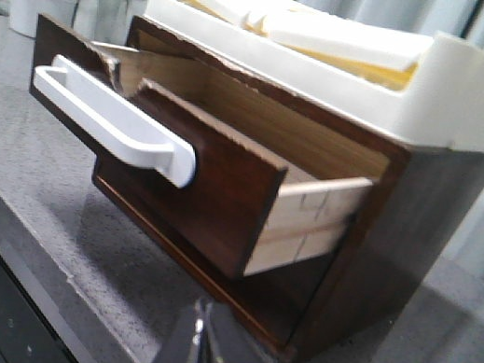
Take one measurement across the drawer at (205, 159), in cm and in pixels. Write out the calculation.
True size ≈ 27.4 cm
Edges: (38, 67), (342, 235)
Size in pixels = √((342 − 38)² + (235 − 67)²) = 347 px
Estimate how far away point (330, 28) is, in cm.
34.6
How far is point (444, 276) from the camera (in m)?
0.692
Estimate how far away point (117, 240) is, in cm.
49.0
